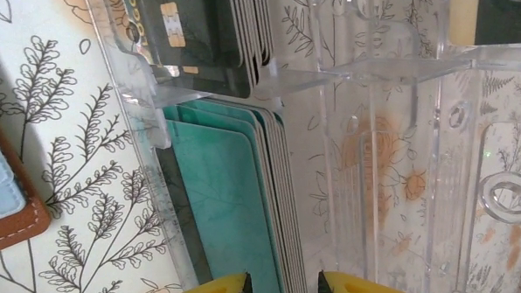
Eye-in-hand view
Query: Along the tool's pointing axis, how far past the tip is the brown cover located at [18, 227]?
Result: 1.6 centimeters.
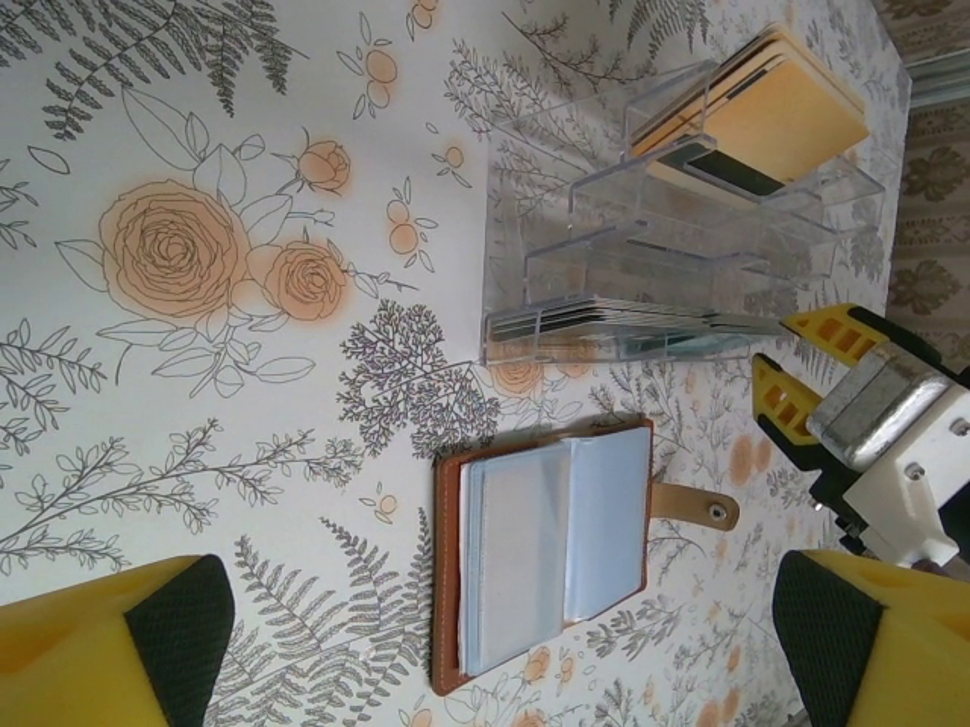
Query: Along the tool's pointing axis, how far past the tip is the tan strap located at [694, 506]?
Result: 20.7 centimeters.
